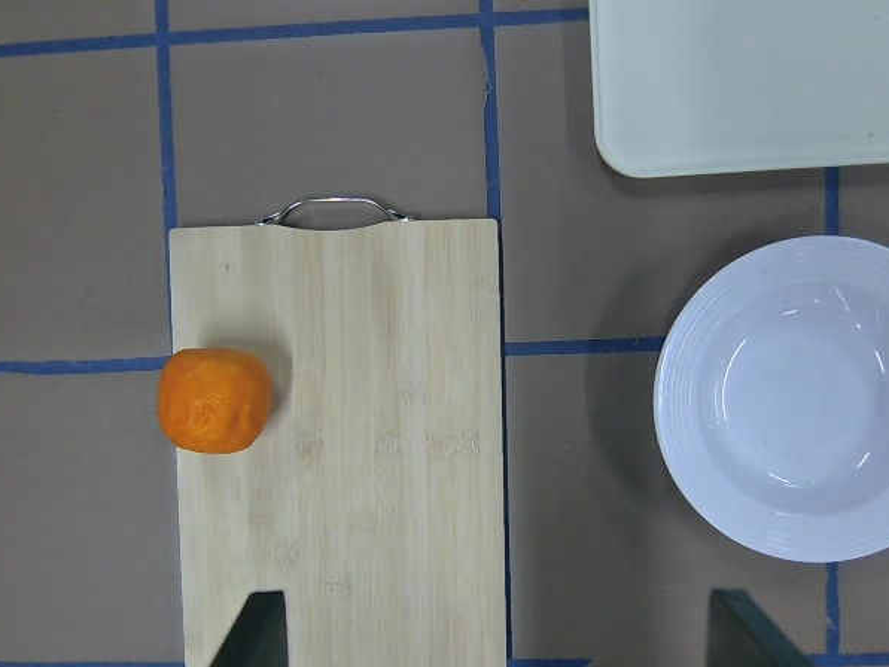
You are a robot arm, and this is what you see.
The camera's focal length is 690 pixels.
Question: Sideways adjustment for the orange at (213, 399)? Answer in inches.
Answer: 6.2in left

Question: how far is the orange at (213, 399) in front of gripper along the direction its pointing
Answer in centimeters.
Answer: 28.3cm

